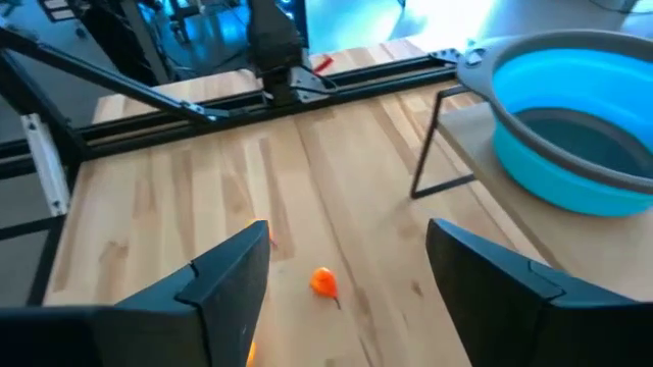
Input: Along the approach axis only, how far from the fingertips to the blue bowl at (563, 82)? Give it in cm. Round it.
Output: 26
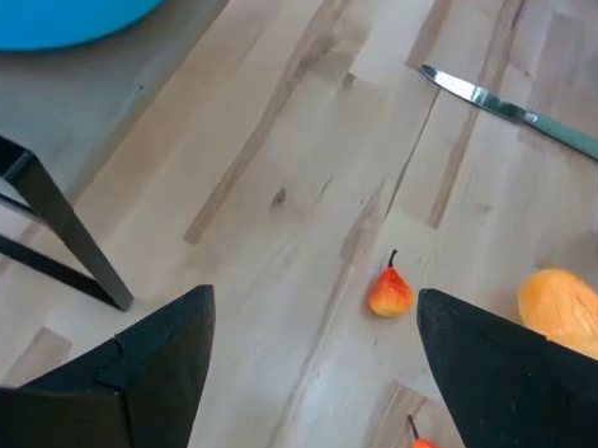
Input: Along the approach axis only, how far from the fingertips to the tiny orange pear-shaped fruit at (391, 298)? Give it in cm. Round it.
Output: 16
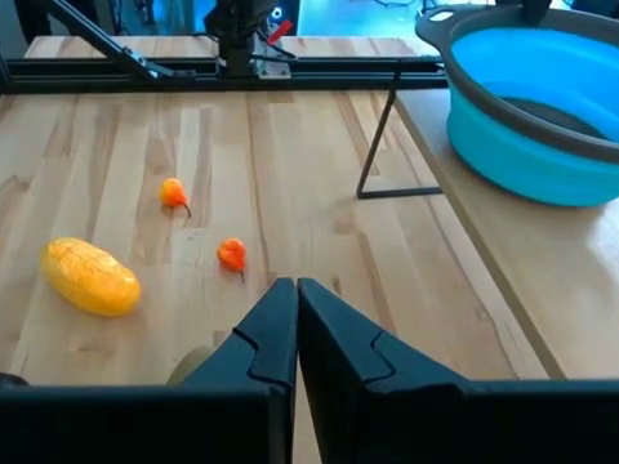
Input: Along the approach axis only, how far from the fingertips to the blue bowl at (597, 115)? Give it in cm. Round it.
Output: 27
